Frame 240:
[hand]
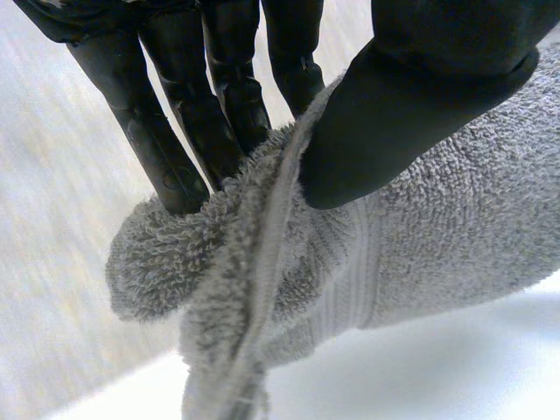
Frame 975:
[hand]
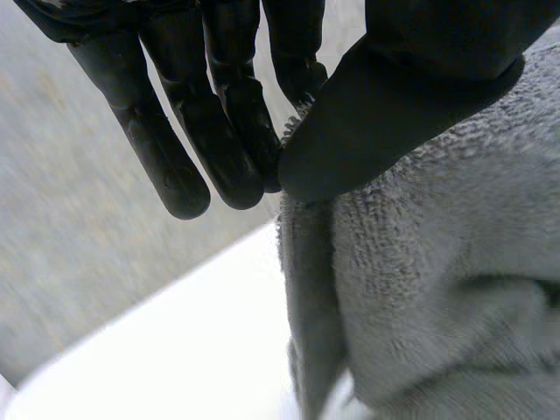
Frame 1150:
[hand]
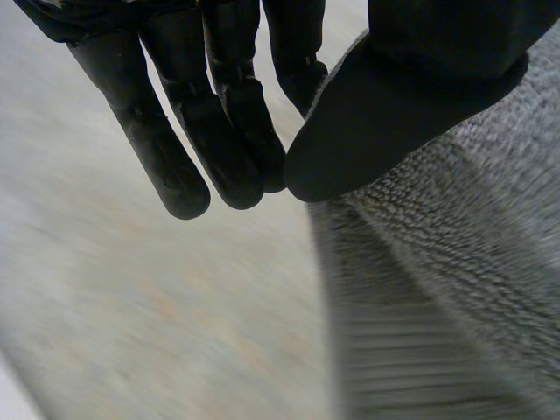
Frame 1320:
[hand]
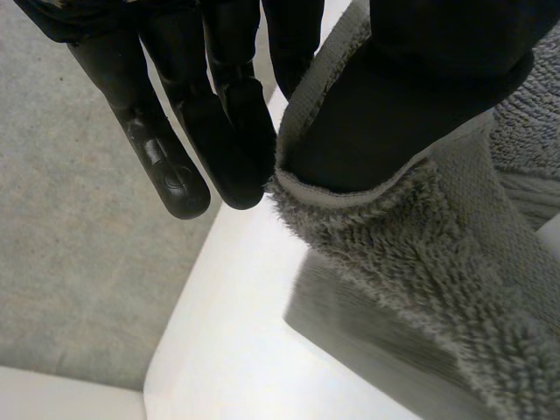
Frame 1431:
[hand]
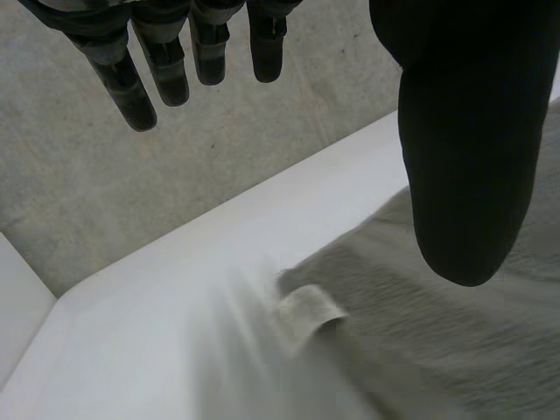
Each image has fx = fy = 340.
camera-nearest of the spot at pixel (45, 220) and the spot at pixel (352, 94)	the spot at pixel (45, 220)
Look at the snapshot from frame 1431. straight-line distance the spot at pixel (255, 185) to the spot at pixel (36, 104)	0.37m
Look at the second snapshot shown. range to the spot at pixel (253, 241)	0.70m
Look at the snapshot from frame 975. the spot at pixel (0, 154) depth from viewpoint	0.55m
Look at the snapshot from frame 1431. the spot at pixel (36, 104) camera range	0.52m
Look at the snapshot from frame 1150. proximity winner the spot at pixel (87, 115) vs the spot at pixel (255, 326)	the spot at pixel (255, 326)
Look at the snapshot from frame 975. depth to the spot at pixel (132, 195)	0.63m
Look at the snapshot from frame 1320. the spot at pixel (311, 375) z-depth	0.27m
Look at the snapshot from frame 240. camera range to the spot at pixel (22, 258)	0.50m
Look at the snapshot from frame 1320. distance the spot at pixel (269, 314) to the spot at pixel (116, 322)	0.36m
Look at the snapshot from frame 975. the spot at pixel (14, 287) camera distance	0.58m
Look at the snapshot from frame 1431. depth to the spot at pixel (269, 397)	0.22m
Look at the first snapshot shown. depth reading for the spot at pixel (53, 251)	0.52m
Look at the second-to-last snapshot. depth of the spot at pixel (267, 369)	0.32m
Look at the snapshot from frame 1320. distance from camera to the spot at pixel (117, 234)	0.58m
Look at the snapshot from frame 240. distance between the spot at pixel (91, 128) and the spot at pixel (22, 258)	0.22m
